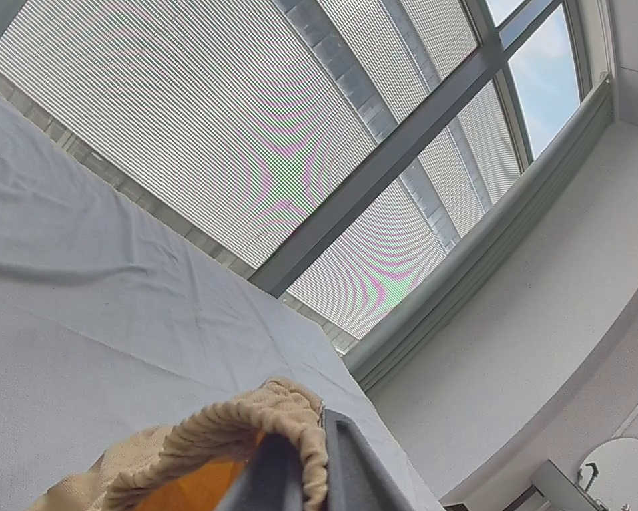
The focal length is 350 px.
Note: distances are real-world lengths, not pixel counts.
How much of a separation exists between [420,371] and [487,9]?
2.039 m

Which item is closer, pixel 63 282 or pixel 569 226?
pixel 63 282

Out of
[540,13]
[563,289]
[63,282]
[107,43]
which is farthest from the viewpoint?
[563,289]

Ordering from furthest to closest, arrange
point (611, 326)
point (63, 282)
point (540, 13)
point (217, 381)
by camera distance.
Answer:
point (611, 326) → point (540, 13) → point (217, 381) → point (63, 282)

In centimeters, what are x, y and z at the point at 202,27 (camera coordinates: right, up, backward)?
(-38.1, 74.6, -96.3)

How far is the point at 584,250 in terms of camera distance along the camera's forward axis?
1.842 metres

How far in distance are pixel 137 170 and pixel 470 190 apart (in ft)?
5.572

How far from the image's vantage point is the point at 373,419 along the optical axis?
1222mm

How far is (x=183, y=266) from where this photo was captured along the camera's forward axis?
3.155ft

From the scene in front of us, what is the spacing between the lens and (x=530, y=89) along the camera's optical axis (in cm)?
174.4

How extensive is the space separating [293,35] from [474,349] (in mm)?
1901

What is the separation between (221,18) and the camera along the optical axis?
97.5 centimetres

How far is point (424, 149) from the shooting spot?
1.508 m

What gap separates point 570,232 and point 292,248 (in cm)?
179.4

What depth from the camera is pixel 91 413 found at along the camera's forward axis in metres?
0.362

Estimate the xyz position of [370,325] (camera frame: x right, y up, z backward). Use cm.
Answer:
(30.3, -41.0, -200.3)

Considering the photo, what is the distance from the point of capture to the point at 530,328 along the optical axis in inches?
72.03

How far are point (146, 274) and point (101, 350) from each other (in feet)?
1.033

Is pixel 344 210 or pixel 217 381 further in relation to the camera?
pixel 344 210

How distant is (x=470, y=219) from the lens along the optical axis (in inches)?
78.36

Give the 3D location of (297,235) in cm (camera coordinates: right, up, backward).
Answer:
(-9.5, 9.1, -156.2)

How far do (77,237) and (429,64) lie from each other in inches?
61.75

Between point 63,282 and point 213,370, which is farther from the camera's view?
point 213,370
